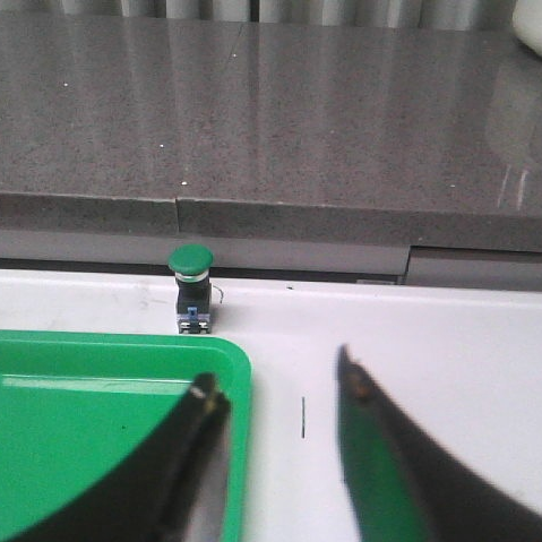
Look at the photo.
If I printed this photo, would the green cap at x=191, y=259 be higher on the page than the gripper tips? yes
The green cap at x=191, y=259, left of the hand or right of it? left
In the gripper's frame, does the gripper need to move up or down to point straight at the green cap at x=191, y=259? down
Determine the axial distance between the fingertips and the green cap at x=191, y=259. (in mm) approximately 349 millimeters
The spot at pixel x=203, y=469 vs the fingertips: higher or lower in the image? lower
